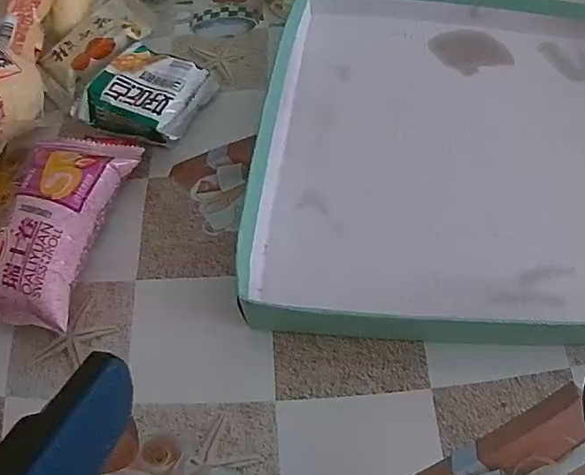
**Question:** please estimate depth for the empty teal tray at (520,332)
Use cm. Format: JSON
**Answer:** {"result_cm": 21.6}

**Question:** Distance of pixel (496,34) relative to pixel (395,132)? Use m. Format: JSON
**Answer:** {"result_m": 0.120}

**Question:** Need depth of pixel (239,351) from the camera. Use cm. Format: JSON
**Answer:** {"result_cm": 23.9}

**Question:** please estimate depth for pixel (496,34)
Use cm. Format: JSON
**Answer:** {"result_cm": 33.4}

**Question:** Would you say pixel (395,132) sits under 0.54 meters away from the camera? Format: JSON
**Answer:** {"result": true}

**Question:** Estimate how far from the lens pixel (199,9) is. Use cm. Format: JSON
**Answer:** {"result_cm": 36.9}

